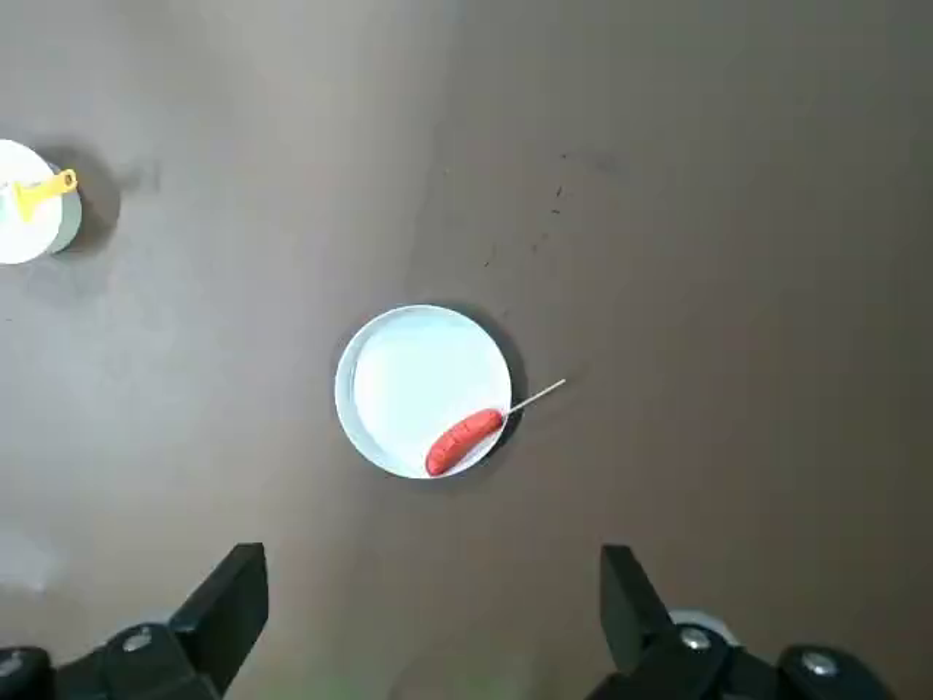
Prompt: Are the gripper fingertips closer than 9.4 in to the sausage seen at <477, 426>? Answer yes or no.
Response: No.

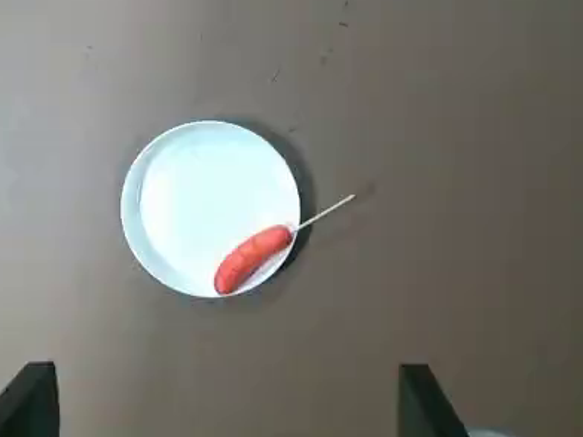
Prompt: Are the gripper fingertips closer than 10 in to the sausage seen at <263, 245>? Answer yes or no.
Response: No.

